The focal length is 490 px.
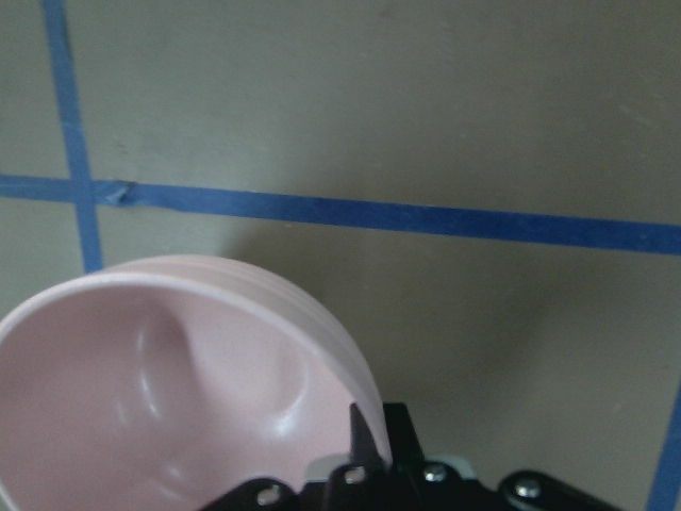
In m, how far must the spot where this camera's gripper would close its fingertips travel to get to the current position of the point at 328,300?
0.054

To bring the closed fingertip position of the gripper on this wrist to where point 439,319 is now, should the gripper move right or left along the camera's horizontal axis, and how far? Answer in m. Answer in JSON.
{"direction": "right", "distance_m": 0.024}

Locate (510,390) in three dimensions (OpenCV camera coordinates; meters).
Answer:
(0.063, 0.050, 0.185)

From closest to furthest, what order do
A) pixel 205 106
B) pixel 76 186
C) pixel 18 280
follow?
pixel 205 106 → pixel 76 186 → pixel 18 280

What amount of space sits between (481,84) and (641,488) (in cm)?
16.1

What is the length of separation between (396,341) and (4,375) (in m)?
0.126

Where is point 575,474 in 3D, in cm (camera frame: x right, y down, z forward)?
(9.0, 8.4, 19.1)

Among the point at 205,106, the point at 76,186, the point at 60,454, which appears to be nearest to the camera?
the point at 60,454

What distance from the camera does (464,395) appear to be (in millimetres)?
190

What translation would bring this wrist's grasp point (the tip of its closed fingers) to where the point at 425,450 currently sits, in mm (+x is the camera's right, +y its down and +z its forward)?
(22, 21, 41)

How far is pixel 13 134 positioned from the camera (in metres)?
0.200

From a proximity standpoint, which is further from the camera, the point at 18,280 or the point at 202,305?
the point at 18,280

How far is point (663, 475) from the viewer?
18.3cm

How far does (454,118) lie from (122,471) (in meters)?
0.165

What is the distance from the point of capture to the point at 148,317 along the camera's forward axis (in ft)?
0.573

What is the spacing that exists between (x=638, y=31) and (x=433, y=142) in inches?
2.60

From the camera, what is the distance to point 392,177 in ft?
0.563

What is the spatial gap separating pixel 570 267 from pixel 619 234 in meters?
0.018

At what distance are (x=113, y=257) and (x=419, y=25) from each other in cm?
15.0

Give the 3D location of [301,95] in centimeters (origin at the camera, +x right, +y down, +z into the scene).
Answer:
(-1.4, -5.6, 17.0)

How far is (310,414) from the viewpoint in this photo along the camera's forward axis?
0.184 metres

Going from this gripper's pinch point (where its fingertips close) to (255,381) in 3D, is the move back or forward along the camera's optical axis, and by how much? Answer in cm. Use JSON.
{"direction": "forward", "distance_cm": 2.7}

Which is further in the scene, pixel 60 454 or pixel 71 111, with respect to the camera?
pixel 71 111

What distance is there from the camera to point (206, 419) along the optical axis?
18.9 cm

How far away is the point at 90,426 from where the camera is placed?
16.6 centimetres

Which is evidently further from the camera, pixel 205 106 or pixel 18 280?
pixel 18 280

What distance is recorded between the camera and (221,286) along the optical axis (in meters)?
0.130
